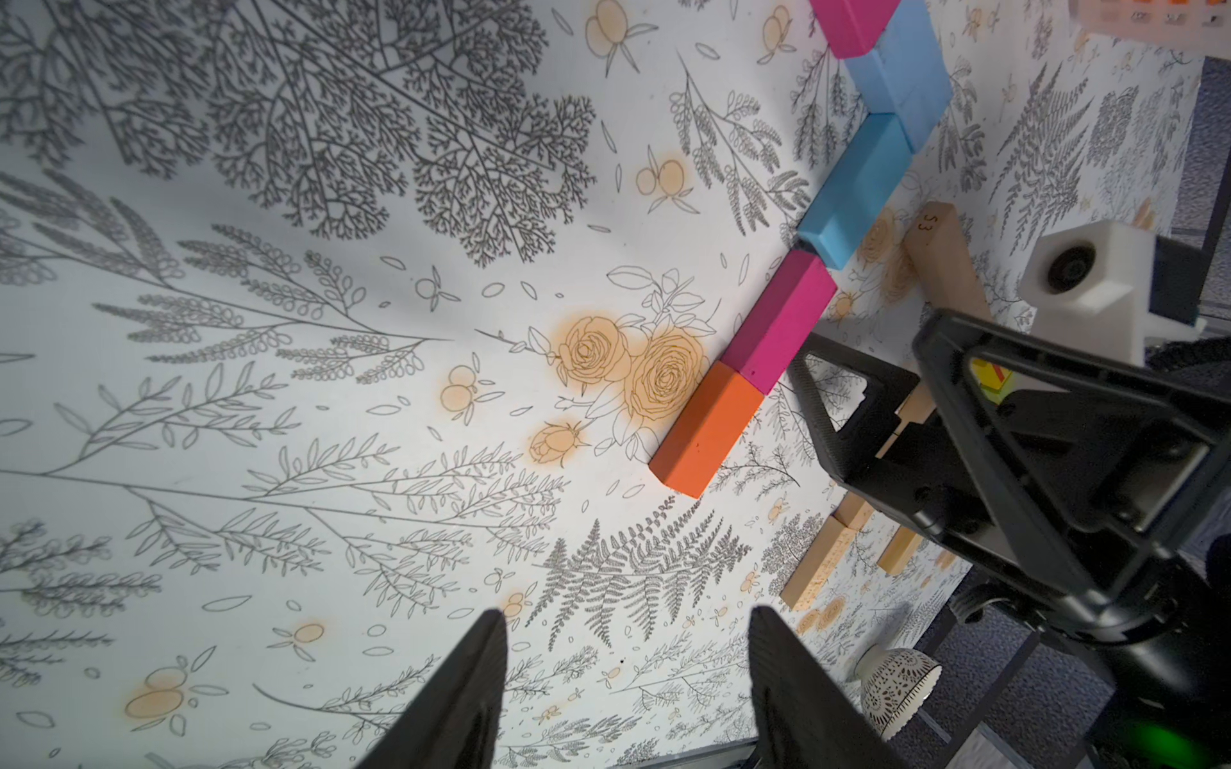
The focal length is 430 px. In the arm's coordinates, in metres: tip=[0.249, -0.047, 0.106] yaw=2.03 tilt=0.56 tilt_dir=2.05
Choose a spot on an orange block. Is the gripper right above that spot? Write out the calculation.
Orange block: pixel (720, 409)
Going straight down, the gripper lands at: (495, 432)
Error right in the image ≈ 0.098 m
Error up in the image ≈ -0.013 m, after correcting for the viewing angle (in raw pixels, the point is above the landing spot)
Image right, in the arm's axes = (cos(yaw), sin(yaw)) = (cos(2.03), sin(2.03)) = (-0.443, 0.896)
Image up, in the arm's axes = (-sin(yaw), cos(yaw)) = (-0.896, -0.443)
Move = error right × image right + error up × image up = 0.098 × (-0.443, 0.896) + (-0.013) × (-0.896, -0.443) = (-0.032, 0.094) m
Target = tip + move = (0.249, -0.047) + (-0.032, 0.094) = (0.217, 0.047) m
Length of the move = √((-0.032)² + 0.094²) = 0.099 m
Lined up (within 0.02 m)? 0.099 ≥ 0.02, so no
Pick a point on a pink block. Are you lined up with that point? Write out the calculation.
Pink block: pixel (801, 289)
Going straight down, the gripper lands at: (495, 432)
Error right in the image ≈ 0.140 m
Error up in the image ≈ 0.035 m
Image right, in the arm's axes = (cos(yaw), sin(yaw)) = (cos(2.03), sin(2.03)) = (-0.443, 0.896)
Image up, in the arm's axes = (-sin(yaw), cos(yaw)) = (-0.896, -0.443)
Move = error right × image right + error up × image up = 0.140 × (-0.443, 0.896) + 0.035 × (-0.896, -0.443) = (-0.093, 0.110) m
Target = tip + move = (0.249, -0.047) + (-0.093, 0.110) = (0.156, 0.063) m
Length of the move = √((-0.093)² + 0.110²) = 0.144 m
Lined up (within 0.02 m)? 0.144 ≥ 0.02, so no
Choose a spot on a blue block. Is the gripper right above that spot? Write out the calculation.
Blue block: pixel (865, 177)
Going straight down, the gripper lands at: (495, 432)
Error right in the image ≈ 0.171 m
Error up in the image ≈ 0.077 m
Image right, in the arm's axes = (cos(yaw), sin(yaw)) = (cos(2.03), sin(2.03)) = (-0.443, 0.896)
Image up, in the arm's axes = (-sin(yaw), cos(yaw)) = (-0.896, -0.443)
Move = error right × image right + error up × image up = 0.171 × (-0.443, 0.896) + 0.077 × (-0.896, -0.443) = (-0.145, 0.119) m
Target = tip + move = (0.249, -0.047) + (-0.145, 0.119) = (0.104, 0.072) m
Length of the move = √((-0.145)² + 0.119²) = 0.188 m
Lined up (within 0.02 m)? 0.188 ≥ 0.02, so no
